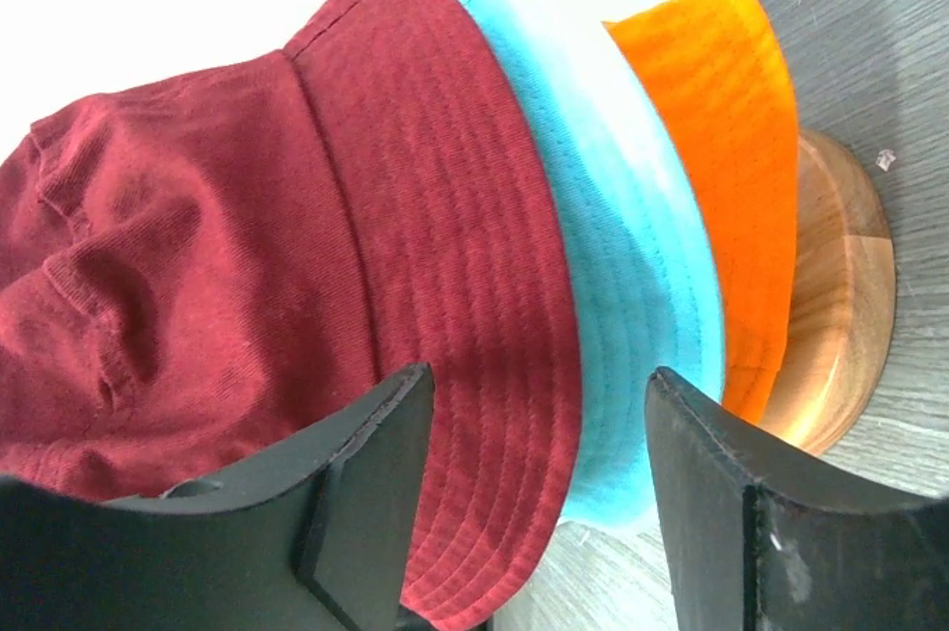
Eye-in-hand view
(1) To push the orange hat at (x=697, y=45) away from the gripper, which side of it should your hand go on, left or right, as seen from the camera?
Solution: Left.
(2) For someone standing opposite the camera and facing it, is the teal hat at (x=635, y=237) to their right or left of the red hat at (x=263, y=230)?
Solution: Left.
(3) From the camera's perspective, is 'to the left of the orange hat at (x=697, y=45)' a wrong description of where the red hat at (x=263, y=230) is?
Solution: No.
